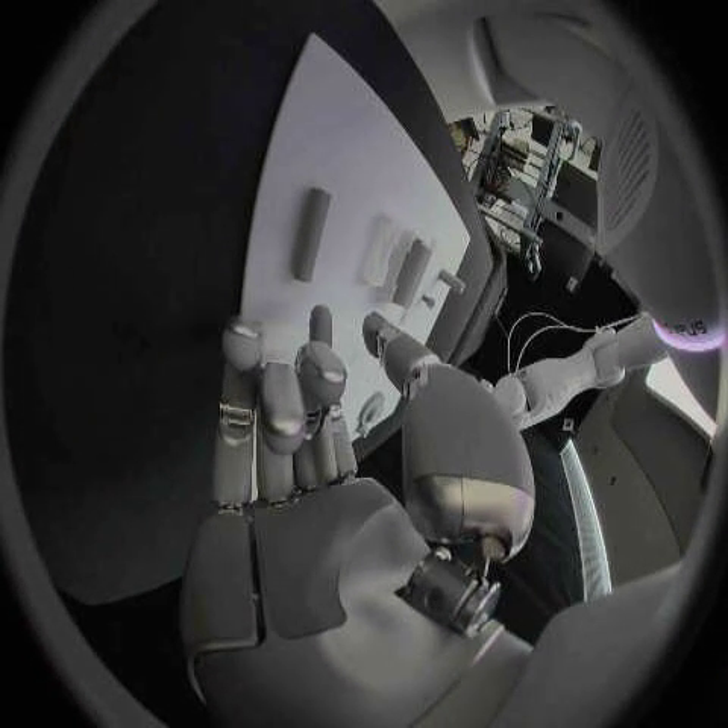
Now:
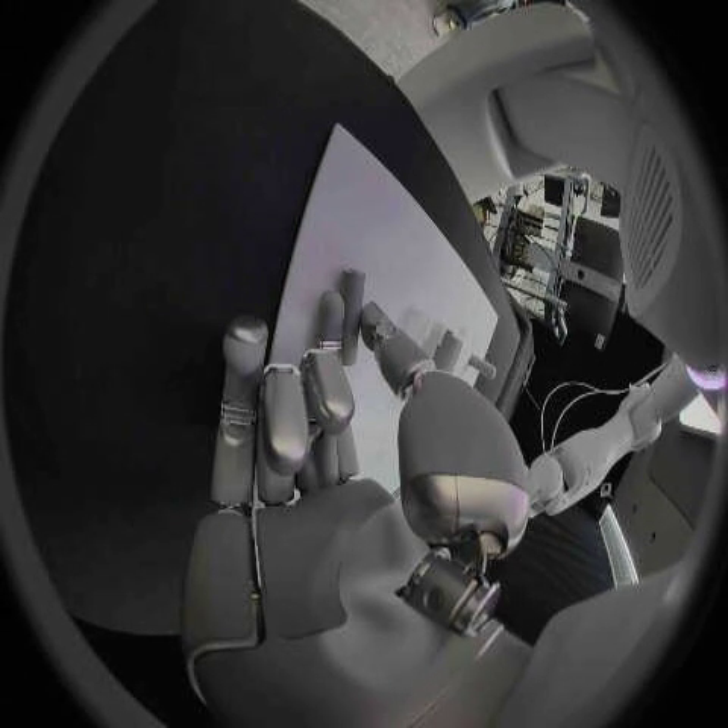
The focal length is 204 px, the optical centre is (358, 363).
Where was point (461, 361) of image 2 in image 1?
[431, 272]
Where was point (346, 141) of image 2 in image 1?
[322, 52]
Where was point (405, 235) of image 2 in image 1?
[378, 144]
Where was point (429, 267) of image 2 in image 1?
[401, 177]
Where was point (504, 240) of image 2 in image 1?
[485, 168]
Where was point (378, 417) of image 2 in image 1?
[350, 320]
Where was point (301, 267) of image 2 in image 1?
[274, 170]
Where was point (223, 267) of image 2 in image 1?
[199, 176]
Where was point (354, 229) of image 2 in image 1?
[326, 135]
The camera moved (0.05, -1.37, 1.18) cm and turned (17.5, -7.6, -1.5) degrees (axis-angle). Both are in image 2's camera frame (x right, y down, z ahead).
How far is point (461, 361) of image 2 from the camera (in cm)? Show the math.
Match in image 1: (431, 272)
Lens distortion: too large to triangulate
Depth by eye ~ 27.5 cm
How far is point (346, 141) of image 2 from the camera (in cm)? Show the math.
Match in image 1: (322, 52)
Lens distortion: too large to triangulate
Depth by eye ~ 9.3 cm
